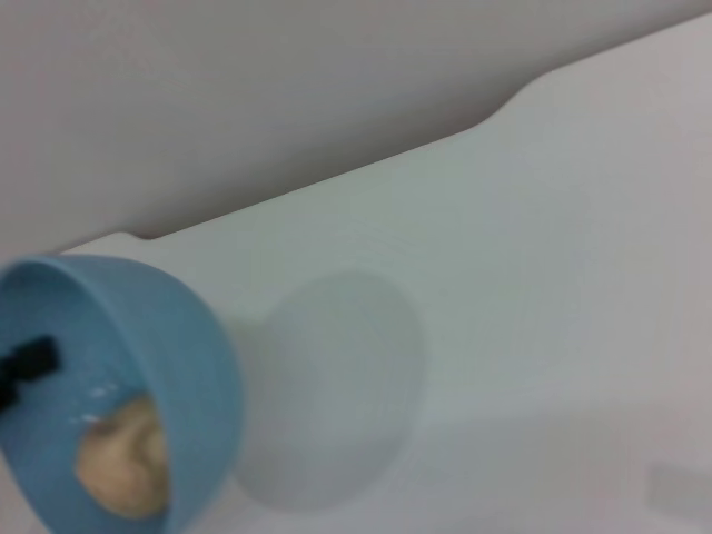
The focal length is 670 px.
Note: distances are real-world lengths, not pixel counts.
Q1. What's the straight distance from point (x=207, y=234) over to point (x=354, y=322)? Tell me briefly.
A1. The straight-line distance between point (x=207, y=234) and point (x=354, y=322) is 0.189 m.

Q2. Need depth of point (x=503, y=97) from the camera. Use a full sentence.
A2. The estimated depth of point (x=503, y=97) from the camera is 0.511 m.

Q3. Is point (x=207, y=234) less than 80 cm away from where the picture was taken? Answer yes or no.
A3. yes

